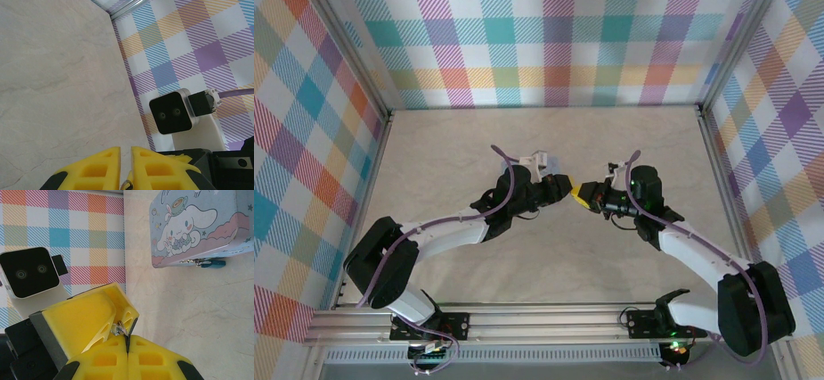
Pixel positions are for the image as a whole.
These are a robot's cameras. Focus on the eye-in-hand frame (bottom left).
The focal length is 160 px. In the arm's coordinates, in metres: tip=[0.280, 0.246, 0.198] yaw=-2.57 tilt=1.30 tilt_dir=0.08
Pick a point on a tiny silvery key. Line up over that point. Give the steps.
Tiny silvery key: at (118, 328)
Spot straight below the gripper: (127, 344)
Error right in the image ≈ -0.005 m
Error up in the image ≈ 0.009 m
Image right, in the arm's axes = (cos(yaw), sin(yaw)) = (cos(-2.57), sin(-2.57)) = (-0.841, -0.541)
Image up, in the arm's axes = (-sin(yaw), cos(yaw)) = (0.541, -0.841)
Move = error right * image right + error up * image up = -0.005 * (-0.841, -0.541) + 0.009 * (0.541, -0.841) = (0.009, -0.005) m
Goal = tip + move = (0.280, 0.246) + (0.009, -0.005) = (0.289, 0.241) m
Distance to move = sqrt(0.009^2 + (-0.005)^2) = 0.010 m
Lined up before the move (within 0.02 m)? 0.010 < 0.02, so yes
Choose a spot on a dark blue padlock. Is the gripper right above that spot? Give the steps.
Dark blue padlock: at (213, 263)
Spot straight below the gripper: (127, 344)
Error right in the image ≈ -0.093 m (as if seen from straight overhead; perspective puts the point's pixel right of the landing spot)
Error up in the image ≈ 0.070 m
Image right, in the arm's axes = (cos(yaw), sin(yaw)) = (cos(-2.57), sin(-2.57)) = (-0.841, -0.541)
Image up, in the arm's axes = (-sin(yaw), cos(yaw)) = (0.541, -0.841)
Move = error right * image right + error up * image up = -0.093 * (-0.841, -0.541) + 0.070 * (0.541, -0.841) = (0.116, -0.009) m
Goal = tip + move = (0.280, 0.246) + (0.116, -0.009) = (0.396, 0.237) m
Distance to move = sqrt(0.116^2 + (-0.009)^2) = 0.116 m
Lined up (within 0.02 m)? 0.116 >= 0.02, so no
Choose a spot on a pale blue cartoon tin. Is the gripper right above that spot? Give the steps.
Pale blue cartoon tin: at (198, 225)
Spot straight below the gripper: (127, 344)
Error right in the image ≈ -0.063 m (as if seen from straight overhead; perspective puts the point's pixel right of the landing spot)
Error up in the image ≈ 0.108 m
Image right, in the arm's axes = (cos(yaw), sin(yaw)) = (cos(-2.57), sin(-2.57)) = (-0.841, -0.541)
Image up, in the arm's axes = (-sin(yaw), cos(yaw)) = (0.541, -0.841)
Move = error right * image right + error up * image up = -0.063 * (-0.841, -0.541) + 0.108 * (0.541, -0.841) = (0.111, -0.057) m
Goal = tip + move = (0.280, 0.246) + (0.111, -0.057) = (0.391, 0.189) m
Distance to move = sqrt(0.111^2 + (-0.057)^2) = 0.125 m
Lined up (within 0.02 m)? 0.125 >= 0.02, so no
